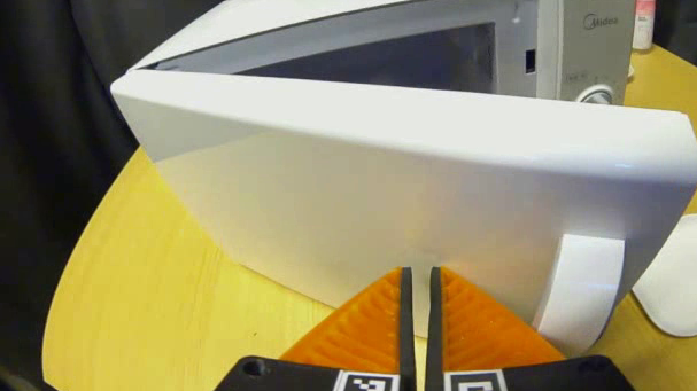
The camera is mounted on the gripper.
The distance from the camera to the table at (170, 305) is 37.2 centimeters.
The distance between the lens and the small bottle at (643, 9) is 39.9 centimeters.
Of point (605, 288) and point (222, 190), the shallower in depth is point (605, 288).
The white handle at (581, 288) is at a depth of 9.7 centimeters.
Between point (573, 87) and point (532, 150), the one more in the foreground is point (532, 150).
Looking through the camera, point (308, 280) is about 28.3 centimeters away.
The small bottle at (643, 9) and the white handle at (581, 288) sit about 64.8 centimeters from each other.
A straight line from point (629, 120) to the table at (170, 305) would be 44.3 centimeters long.
